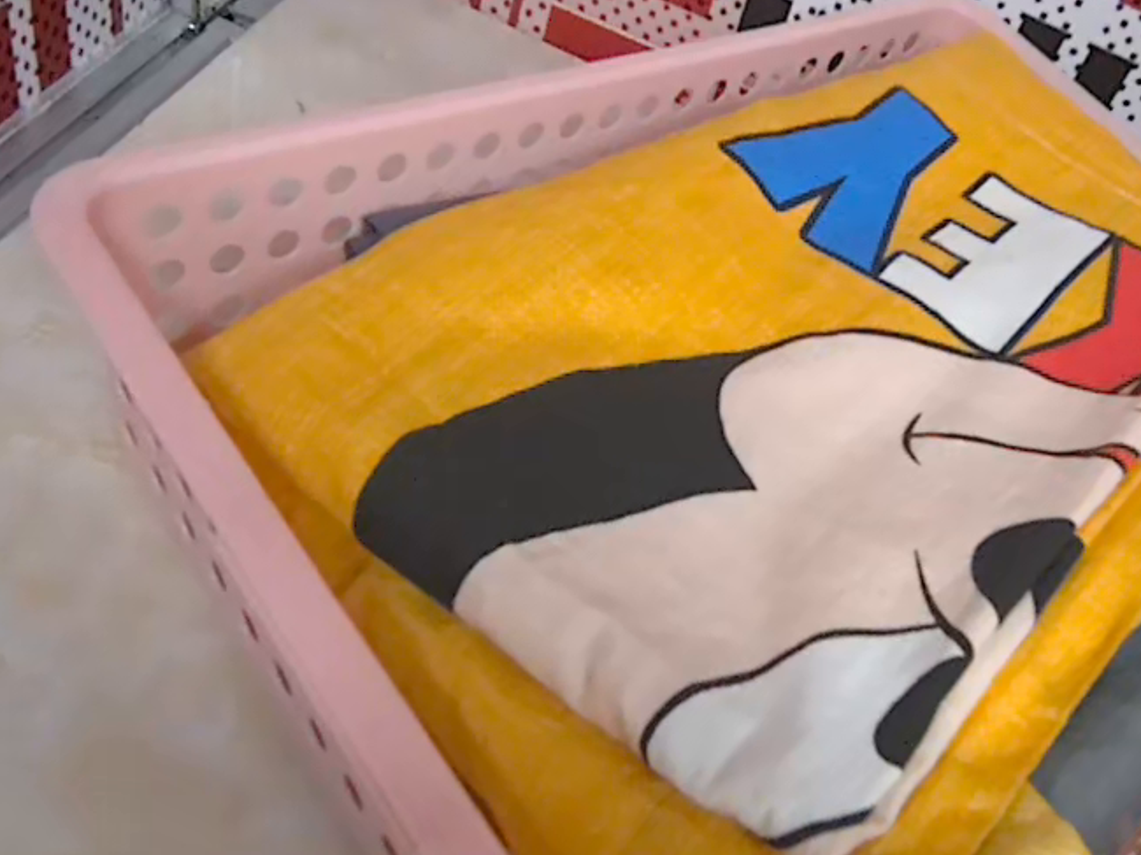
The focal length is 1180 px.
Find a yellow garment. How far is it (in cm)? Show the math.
Position in the image: (624, 264)
Opposite edges: (464, 207), (1057, 729)
Span in the image = √((1057 − 464)² + (729 − 207)²) = 790 px
Physical span ≈ 18.5 cm
Distance from the camera = focal length × physical span ÷ span in the image = 1180 × 18.5 ÷ 790 = 27.6 cm
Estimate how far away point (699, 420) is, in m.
0.283
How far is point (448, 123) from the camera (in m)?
0.315
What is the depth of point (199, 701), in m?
0.280
